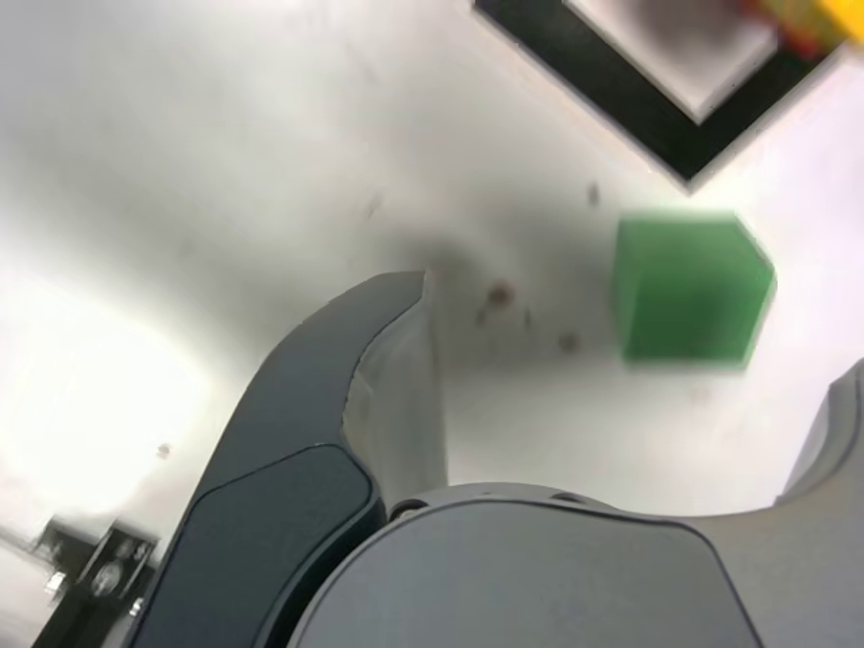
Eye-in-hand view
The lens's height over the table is 7.2 inches.
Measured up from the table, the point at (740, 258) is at 1.3 inches.
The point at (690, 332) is 1.6 inches above the table.
